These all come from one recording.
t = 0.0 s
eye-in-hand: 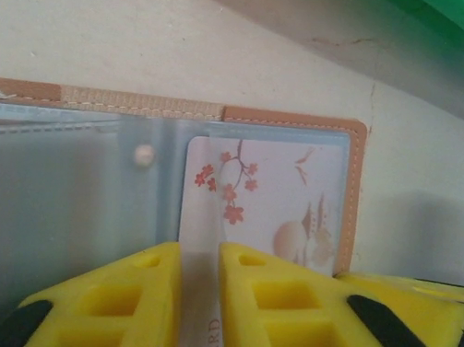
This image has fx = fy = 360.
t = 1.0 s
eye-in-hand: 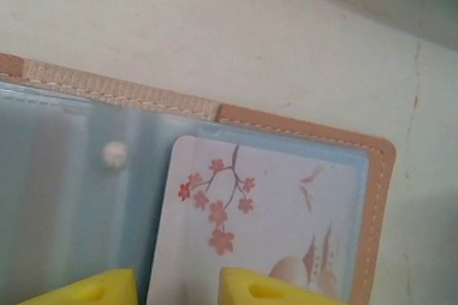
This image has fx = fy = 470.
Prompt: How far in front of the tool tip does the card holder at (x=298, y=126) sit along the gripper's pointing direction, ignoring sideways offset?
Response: roughly 3.9 cm

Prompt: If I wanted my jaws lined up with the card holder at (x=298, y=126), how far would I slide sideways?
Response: right 3.2 cm

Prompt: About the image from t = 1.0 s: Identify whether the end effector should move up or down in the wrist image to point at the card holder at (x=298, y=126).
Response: up

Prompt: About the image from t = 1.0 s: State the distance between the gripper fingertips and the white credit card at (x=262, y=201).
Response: roughly 3.2 cm

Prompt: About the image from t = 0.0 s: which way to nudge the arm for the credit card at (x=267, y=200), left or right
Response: right

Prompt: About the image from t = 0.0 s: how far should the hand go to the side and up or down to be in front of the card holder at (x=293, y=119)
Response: right 3.1 cm, up 2.2 cm

